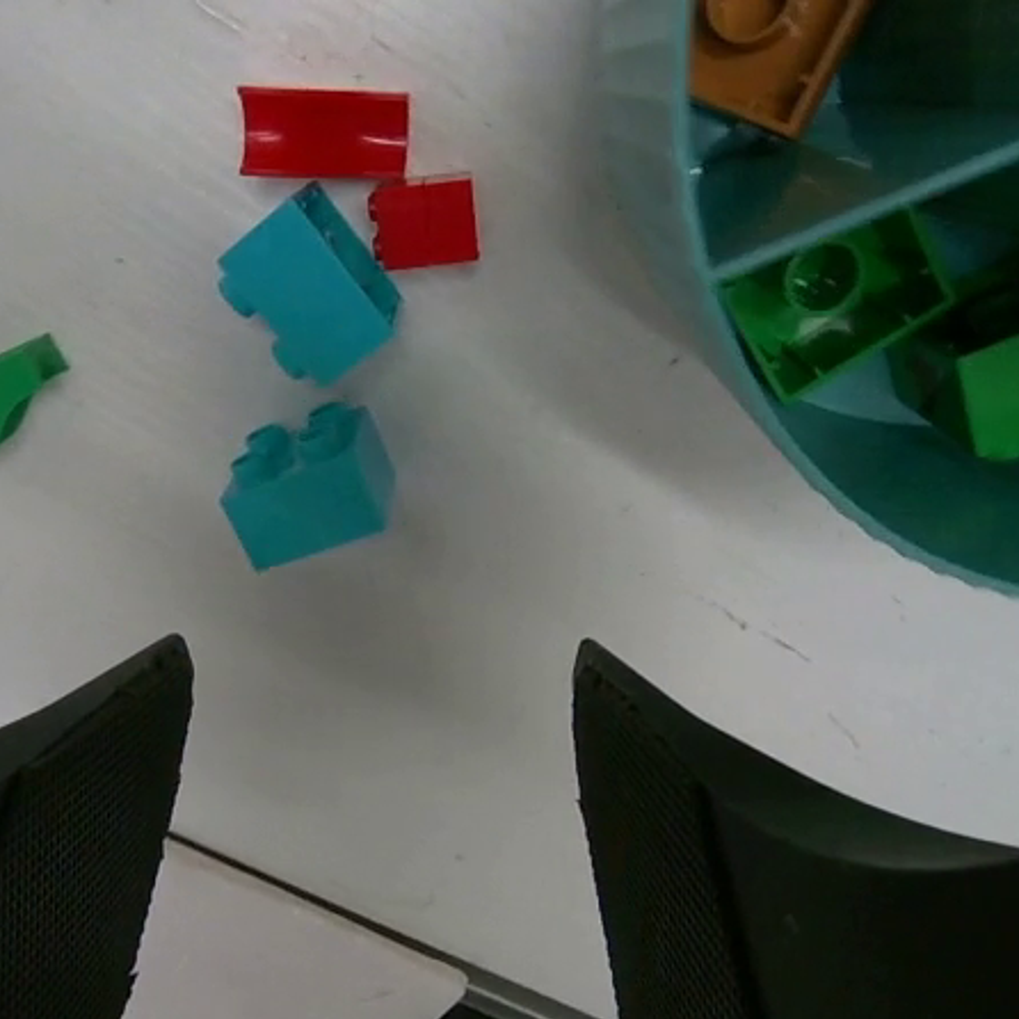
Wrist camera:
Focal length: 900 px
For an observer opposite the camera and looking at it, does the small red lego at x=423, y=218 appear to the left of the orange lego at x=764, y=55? no
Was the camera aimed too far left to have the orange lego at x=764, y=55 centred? yes
